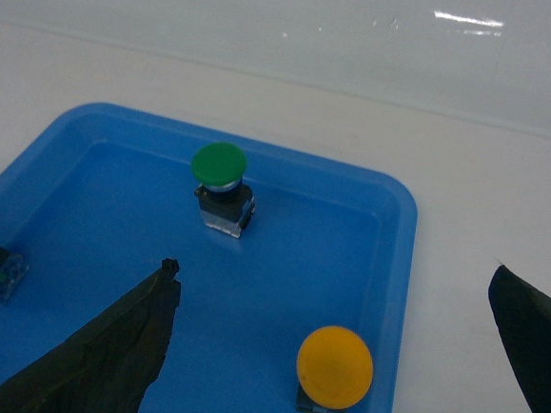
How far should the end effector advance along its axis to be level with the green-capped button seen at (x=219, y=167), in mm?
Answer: 166 mm
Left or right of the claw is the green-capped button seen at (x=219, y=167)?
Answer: left
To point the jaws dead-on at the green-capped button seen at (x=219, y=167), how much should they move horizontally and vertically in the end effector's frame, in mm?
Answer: left: 70 mm and down: 51 mm
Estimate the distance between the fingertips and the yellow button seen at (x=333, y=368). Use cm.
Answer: 11.7 cm
